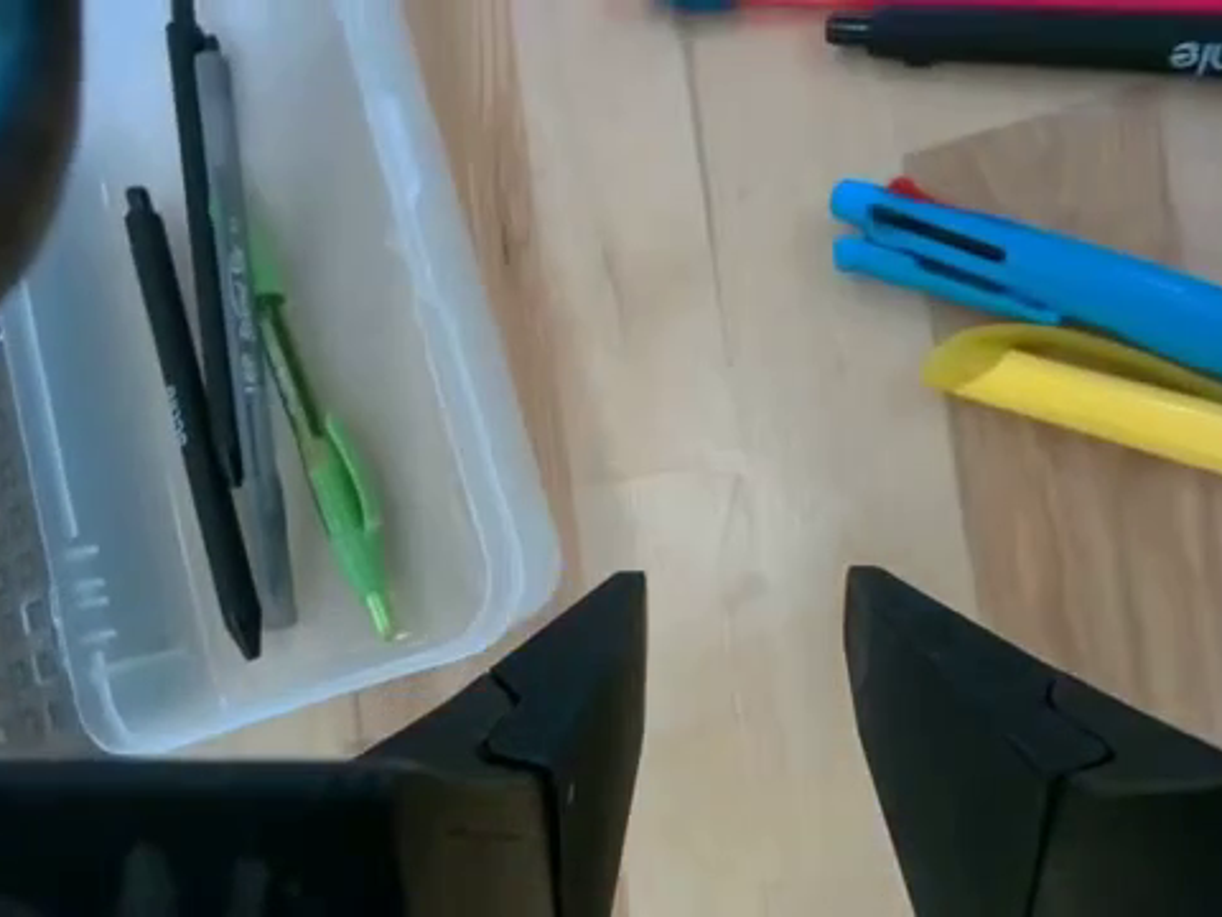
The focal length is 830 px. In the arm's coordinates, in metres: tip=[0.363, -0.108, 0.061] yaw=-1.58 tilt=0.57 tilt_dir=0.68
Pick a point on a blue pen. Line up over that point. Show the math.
Blue pen: pixel (1011, 268)
Where the gripper would land: (849, 584)
Offset right in the image ≈ 0.033 m
Offset up in the image ≈ 0.058 m
Image right, in the arm's axes = (cos(yaw), sin(yaw)) = (cos(-1.58), sin(-1.58)) = (-0.009, -1.000)
Image up, in the arm's axes = (-sin(yaw), cos(yaw)) = (1.000, -0.009)
Move = offset right · image right + offset up · image up = 0.033 · (-0.009, -1.000) + 0.058 · (1.000, -0.009) = (0.058, -0.034) m
Target = tip + move = (0.363, -0.108) + (0.058, -0.034) = (0.421, -0.142) m
Distance to move = √(0.058² + (-0.034)²) = 0.067 m
Lined up before the move (within 0.02 m)? 0.067 ≥ 0.02, so no
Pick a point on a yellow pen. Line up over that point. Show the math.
Yellow pen: pixel (1052, 373)
Where the gripper would land: (849, 584)
Offset right in the image ≈ 0.040 m
Offset up in the image ≈ 0.039 m
Image right, in the arm's axes = (cos(yaw), sin(yaw)) = (cos(-1.58), sin(-1.58)) = (-0.009, -1.000)
Image up, in the arm's axes = (-sin(yaw), cos(yaw)) = (1.000, -0.009)
Move = offset right · image right + offset up · image up = 0.040 · (-0.009, -1.000) + 0.039 · (1.000, -0.009) = (0.039, -0.040) m
Target = tip + move = (0.363, -0.108) + (0.039, -0.040) = (0.402, -0.148) m
Distance to move = √(0.039² + (-0.040)²) = 0.056 m
Lined up before the move (within 0.02 m)? 0.056 ≥ 0.02, so no
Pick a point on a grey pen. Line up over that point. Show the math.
Grey pen: pixel (215, 77)
Where the gripper would land: (849, 584)
Offset right in the image ≈ -0.179 m
Offset up in the image ≈ 0.145 m
Image right, in the arm's axes = (cos(yaw), sin(yaw)) = (cos(-1.58), sin(-1.58)) = (-0.009, -1.000)
Image up, in the arm's axes = (-sin(yaw), cos(yaw)) = (1.000, -0.009)
Move = offset right · image right + offset up · image up = -0.179 · (-0.009, -1.000) + 0.145 · (1.000, -0.009) = (0.147, 0.178) m
Target = tip + move = (0.363, -0.108) + (0.147, 0.178) = (0.510, 0.070) m
Distance to move = √(0.147² + 0.178²) = 0.231 m
Lined up before the move (within 0.02 m)? 0.231 ≥ 0.02, so no
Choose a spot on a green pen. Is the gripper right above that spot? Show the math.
Green pen: pixel (350, 508)
Where the gripper would land: (849, 584)
Offset right in the image ≈ -0.125 m
Offset up in the image ≈ 0.018 m
Image right, in the arm's axes = (cos(yaw), sin(yaw)) = (cos(-1.58), sin(-1.58)) = (-0.009, -1.000)
Image up, in the arm's axes = (-sin(yaw), cos(yaw)) = (1.000, -0.009)
Move = offset right · image right + offset up · image up = -0.125 · (-0.009, -1.000) + 0.018 · (1.000, -0.009) = (0.019, 0.125) m
Target = tip + move = (0.363, -0.108) + (0.019, 0.125) = (0.382, 0.017) m
Distance to move = √(0.019² + 0.125²) = 0.126 m
Lined up (within 0.02 m)? 0.126 ≥ 0.02, so no
